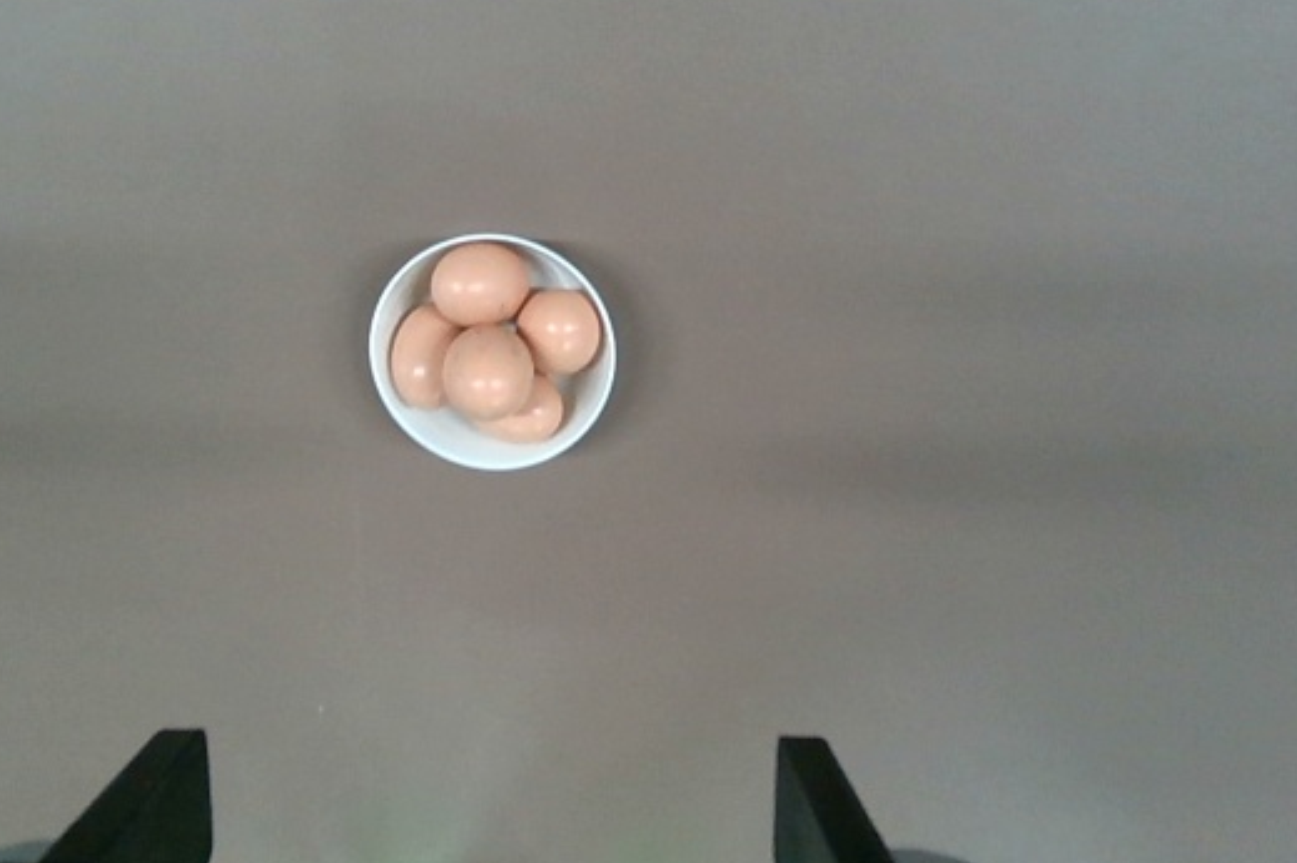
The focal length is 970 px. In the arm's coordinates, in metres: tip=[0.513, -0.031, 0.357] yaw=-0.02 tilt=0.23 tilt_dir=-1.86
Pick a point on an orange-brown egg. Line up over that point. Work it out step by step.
Orange-brown egg: at (562, 327)
Going straight down, the gripper lands at: (577, 306)
Error right in the image ≈ -0.007 m
Error up in the image ≈ -0.009 m
Image right, in the arm's axes = (cos(yaw), sin(yaw)) = (cos(-0.02), sin(-0.02)) = (1.000, -0.020)
Image up, in the arm's axes = (-sin(yaw), cos(yaw)) = (0.020, 1.000)
Move = error right × image right + error up × image up = -0.007 × (1.000, -0.020) + (-0.009) × (0.020, 1.000) = (-0.007, -0.009) m
Goal = tip + move = (0.513, -0.031) + (-0.007, -0.009) = (0.506, -0.040) m
Length of the move = √((-0.007)² + (-0.009)²) = 0.011 m
Already lined up (within 0.02 m)? 0.011 < 0.02, so yes
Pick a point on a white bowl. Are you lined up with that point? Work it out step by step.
White bowl: at (440, 432)
Going straight down, the gripper lands at: (577, 306)
Error right in the image ≈ -0.071 m
Error up in the image ≈ -0.067 m
Image right, in the arm's axes = (cos(yaw), sin(yaw)) = (cos(-0.02), sin(-0.02)) = (1.000, -0.020)
Image up, in the arm's axes = (-sin(yaw), cos(yaw)) = (0.020, 1.000)
Move = error right × image right + error up × image up = -0.071 × (1.000, -0.020) + (-0.067) × (0.020, 1.000) = (-0.072, -0.066) m
Goal = tip + move = (0.513, -0.031) + (-0.072, -0.066) = (0.441, -0.097) m
Length of the move = √((-0.072)² + (-0.066)²) = 0.098 m
Lined up (within 0.02 m)? 0.098 ≥ 0.02, so no
